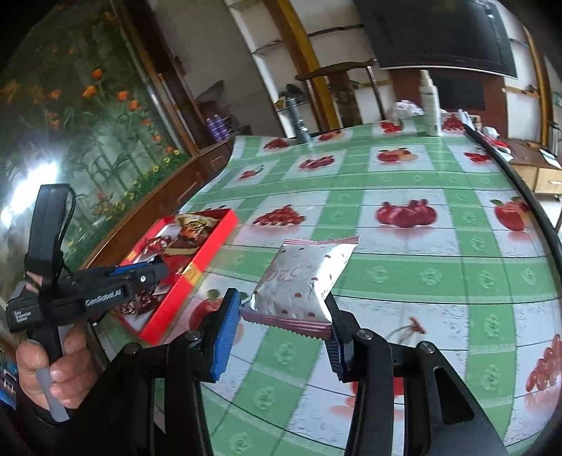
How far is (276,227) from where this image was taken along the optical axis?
1.110ft

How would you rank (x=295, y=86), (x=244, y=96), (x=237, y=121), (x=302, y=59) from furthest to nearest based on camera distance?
1. (x=237, y=121)
2. (x=244, y=96)
3. (x=295, y=86)
4. (x=302, y=59)

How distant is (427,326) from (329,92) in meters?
1.594

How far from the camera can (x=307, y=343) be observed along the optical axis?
0.182 metres

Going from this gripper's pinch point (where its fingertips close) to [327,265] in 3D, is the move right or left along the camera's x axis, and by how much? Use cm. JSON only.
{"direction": "right", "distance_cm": 2.4}

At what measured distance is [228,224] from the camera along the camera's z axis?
36.4cm

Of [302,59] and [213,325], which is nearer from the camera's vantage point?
[213,325]

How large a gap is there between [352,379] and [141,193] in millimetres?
1378

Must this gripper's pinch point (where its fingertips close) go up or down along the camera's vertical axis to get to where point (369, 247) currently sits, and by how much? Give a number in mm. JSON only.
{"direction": "up", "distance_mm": 25}

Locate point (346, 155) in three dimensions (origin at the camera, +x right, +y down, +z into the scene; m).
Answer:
(0.158, -0.191, 0.459)

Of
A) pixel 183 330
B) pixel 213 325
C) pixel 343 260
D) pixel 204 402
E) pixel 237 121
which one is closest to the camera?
pixel 213 325

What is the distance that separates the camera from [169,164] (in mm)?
1278

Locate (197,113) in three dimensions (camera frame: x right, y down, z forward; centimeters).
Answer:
(-63.7, -98.3, 142.1)

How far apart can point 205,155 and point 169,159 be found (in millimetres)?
283

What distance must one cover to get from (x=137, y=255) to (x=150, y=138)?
115.6 cm

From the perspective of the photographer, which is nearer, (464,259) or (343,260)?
(343,260)

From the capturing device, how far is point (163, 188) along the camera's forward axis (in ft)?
3.898

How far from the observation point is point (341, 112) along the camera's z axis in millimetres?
998

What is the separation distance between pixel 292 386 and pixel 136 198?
1.303m

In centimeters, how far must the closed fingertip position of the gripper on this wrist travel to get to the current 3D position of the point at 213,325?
5.5

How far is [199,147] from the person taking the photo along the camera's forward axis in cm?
160.5

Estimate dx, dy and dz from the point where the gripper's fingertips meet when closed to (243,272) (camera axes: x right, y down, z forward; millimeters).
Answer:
(-49, 10, 160)

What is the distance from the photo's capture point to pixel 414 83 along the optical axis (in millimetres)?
1001

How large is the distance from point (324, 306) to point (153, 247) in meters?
0.420

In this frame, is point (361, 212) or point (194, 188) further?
point (194, 188)

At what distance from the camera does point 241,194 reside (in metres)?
0.491

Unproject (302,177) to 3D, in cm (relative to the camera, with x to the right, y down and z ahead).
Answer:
(5.1, -12.8, 44.6)
